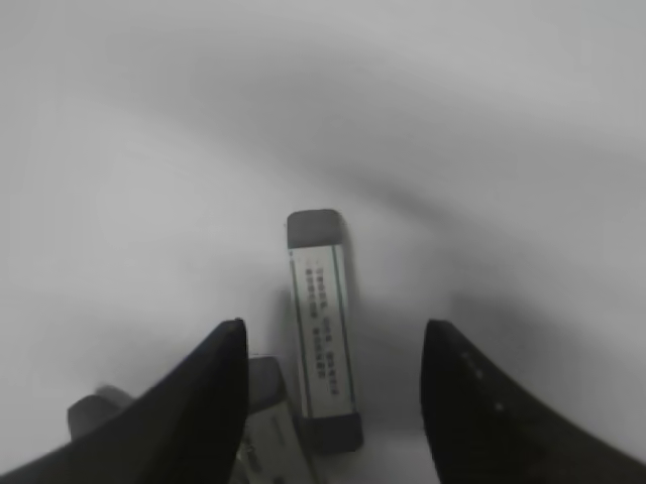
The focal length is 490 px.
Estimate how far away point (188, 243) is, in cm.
15.5
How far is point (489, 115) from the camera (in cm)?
15.5
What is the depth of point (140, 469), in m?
0.063
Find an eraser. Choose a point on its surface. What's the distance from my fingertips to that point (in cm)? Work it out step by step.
Where the fingertips would meet: at (332, 355), depth ~ 12.0 cm
Eraser: at (323, 327), depth ~ 14.4 cm
Ahead = object depth - fingertip depth = 14.4 - 12.0 = 2.4 cm
Right of the fingertips ~ -0.2 cm
Down from the fingertips ~ -0.2 cm
Distance = sqrt(ahead**2 + right**2 + down**2) = sqrt(2.4**2 + (-0.2)**2 + (-0.2)**2) = 2.4 cm
